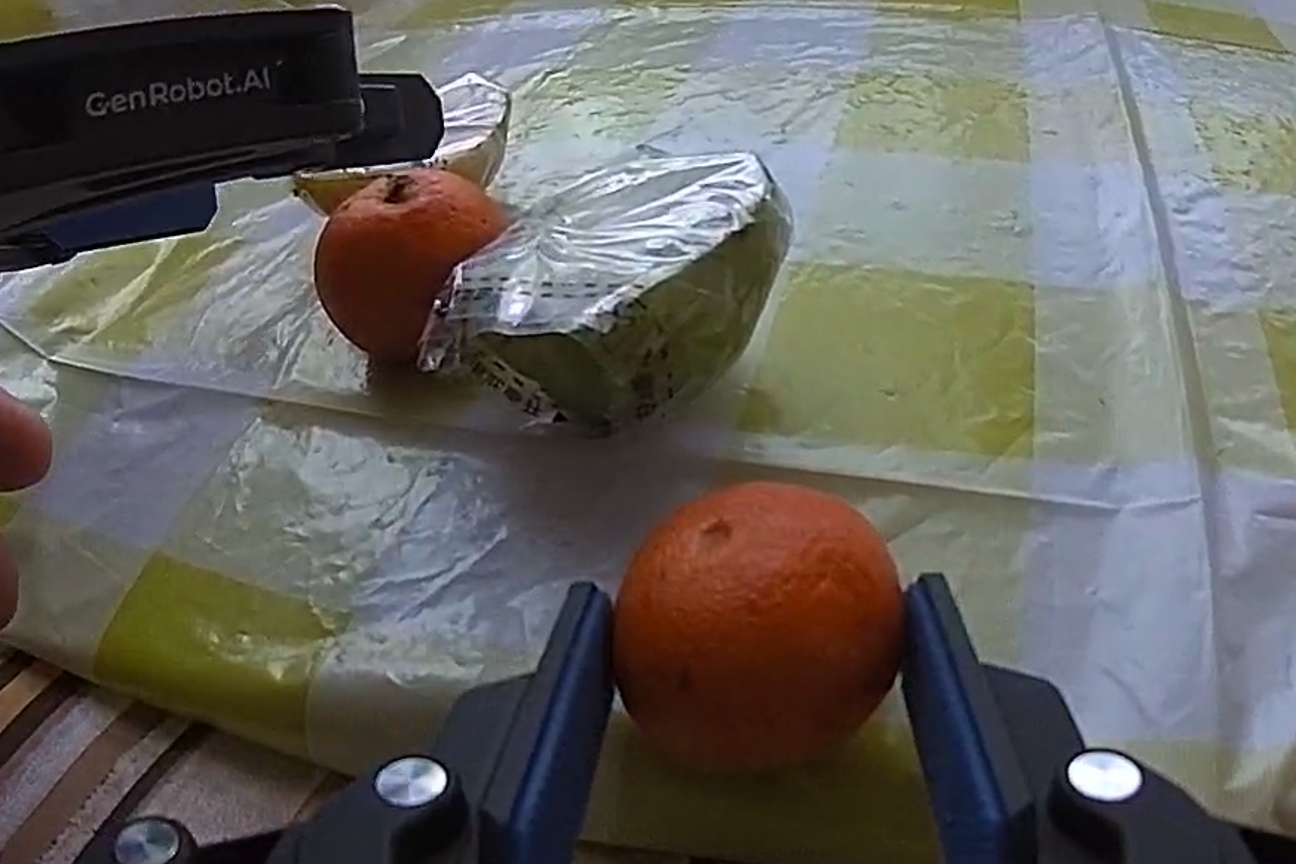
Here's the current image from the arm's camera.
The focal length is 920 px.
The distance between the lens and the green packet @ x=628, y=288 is 14 centimetres.
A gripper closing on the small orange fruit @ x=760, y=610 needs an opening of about 3 centimetres.
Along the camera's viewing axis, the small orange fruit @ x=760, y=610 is 10 centimetres out.
